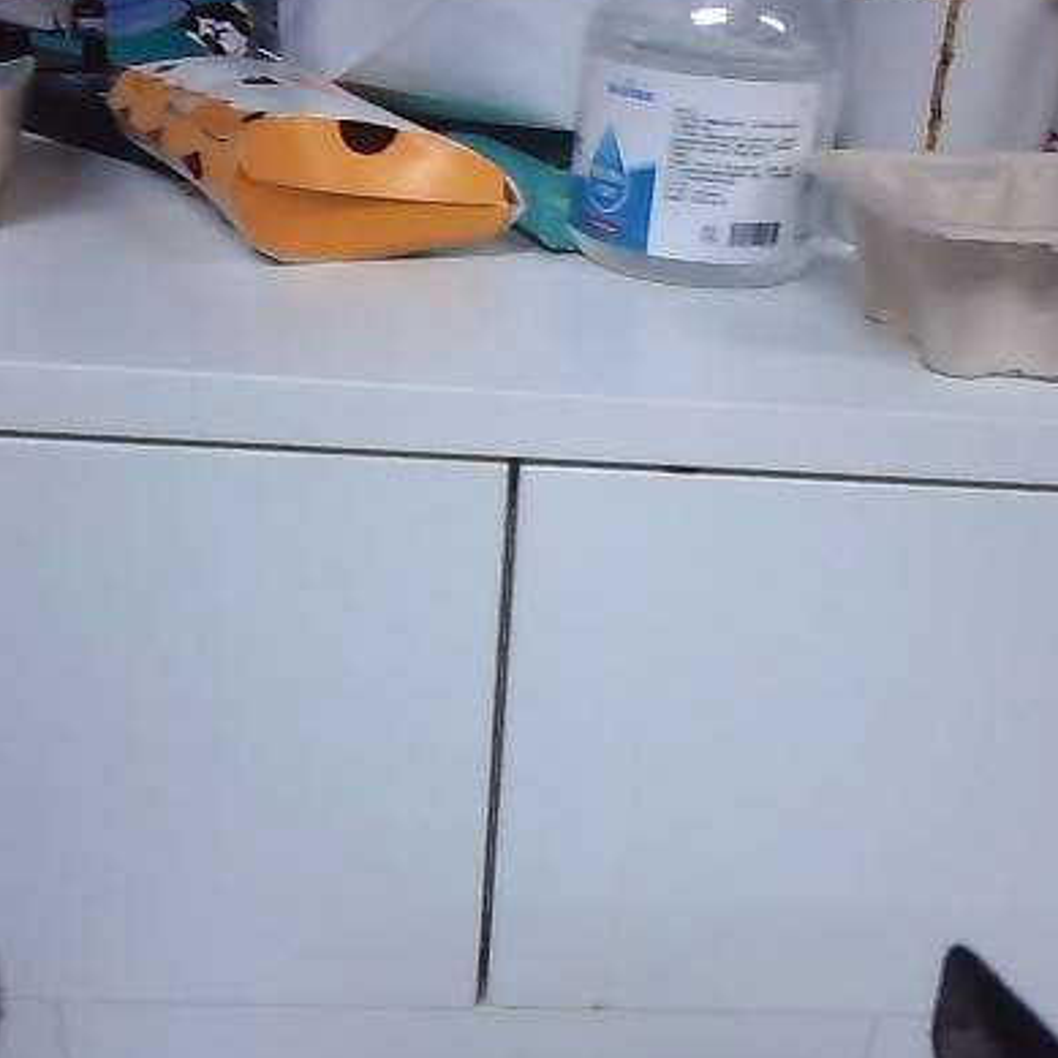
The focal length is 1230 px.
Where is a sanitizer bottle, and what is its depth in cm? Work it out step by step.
Location: (700, 91)
Endpoints: (584, 41), (833, 68)
Apparent size = √((833 - 584)² + (68 - 41)²) = 250 px
Actual size ≈ 7.7 cm
Depth = focal length · actual size / apparent size = 1230 · 7.7 / 250 = 37.9 cm
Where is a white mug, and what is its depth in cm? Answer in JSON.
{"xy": [994, 23], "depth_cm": 41.9}
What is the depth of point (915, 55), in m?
0.431
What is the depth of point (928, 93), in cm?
43.5
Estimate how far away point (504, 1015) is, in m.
0.386
